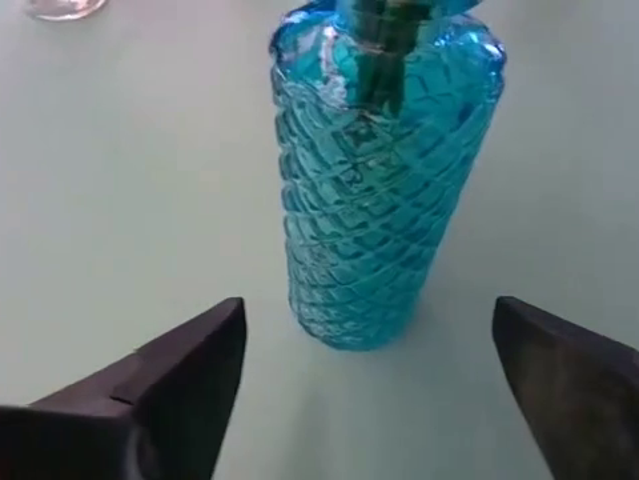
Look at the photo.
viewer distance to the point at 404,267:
12.7cm
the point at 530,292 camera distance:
19.2cm
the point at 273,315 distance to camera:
18.4cm
